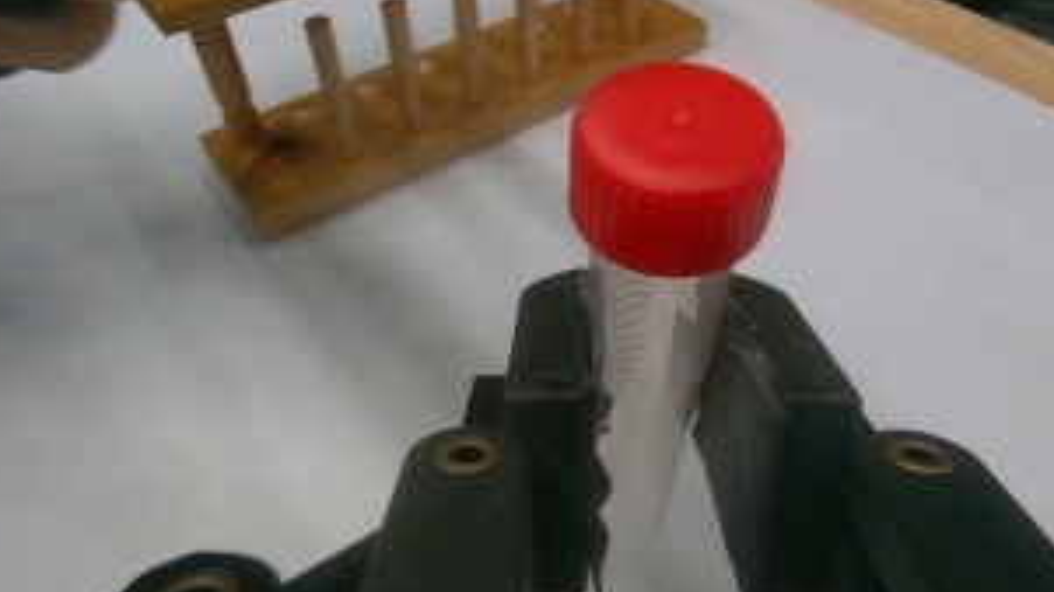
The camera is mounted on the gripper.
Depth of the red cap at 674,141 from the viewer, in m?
About 0.059 m.
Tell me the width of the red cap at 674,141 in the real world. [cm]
Close to 1.6 cm.
